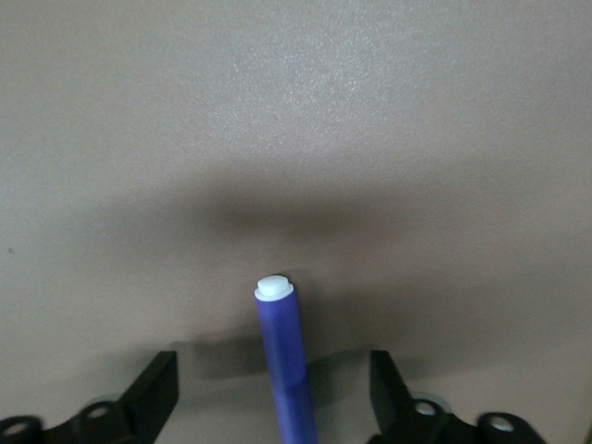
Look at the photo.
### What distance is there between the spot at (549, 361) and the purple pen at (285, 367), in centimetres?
About 10.8 cm

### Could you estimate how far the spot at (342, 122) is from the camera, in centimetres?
About 13.1 cm

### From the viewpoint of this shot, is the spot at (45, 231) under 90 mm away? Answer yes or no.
No

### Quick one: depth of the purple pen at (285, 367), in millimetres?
About 139 mm

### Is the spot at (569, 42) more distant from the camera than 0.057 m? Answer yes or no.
Yes

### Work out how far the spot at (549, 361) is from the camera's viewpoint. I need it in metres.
About 0.148 m

